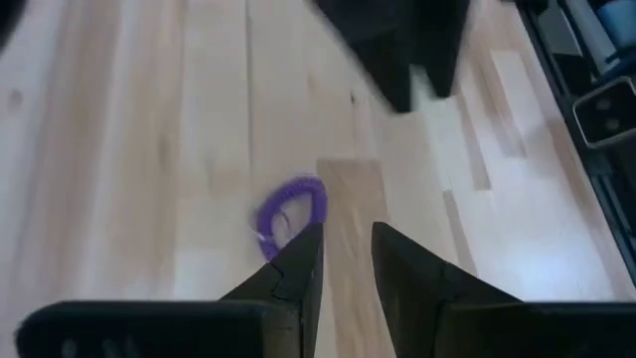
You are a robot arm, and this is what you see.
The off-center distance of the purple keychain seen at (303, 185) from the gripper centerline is 0.02 m to the left.
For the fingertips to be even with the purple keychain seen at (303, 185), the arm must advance 0.10 m.
